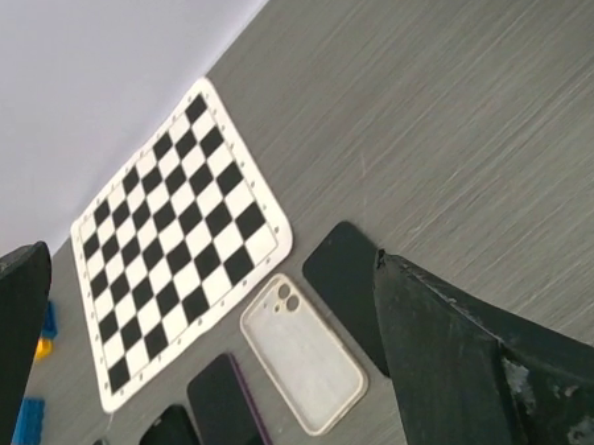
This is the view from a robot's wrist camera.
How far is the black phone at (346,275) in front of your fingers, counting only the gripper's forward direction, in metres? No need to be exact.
0.20
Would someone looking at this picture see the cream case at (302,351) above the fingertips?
no
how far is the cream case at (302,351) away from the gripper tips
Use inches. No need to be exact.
17
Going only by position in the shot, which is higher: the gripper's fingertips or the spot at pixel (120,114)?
the spot at pixel (120,114)
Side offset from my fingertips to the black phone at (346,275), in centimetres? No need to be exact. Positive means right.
12
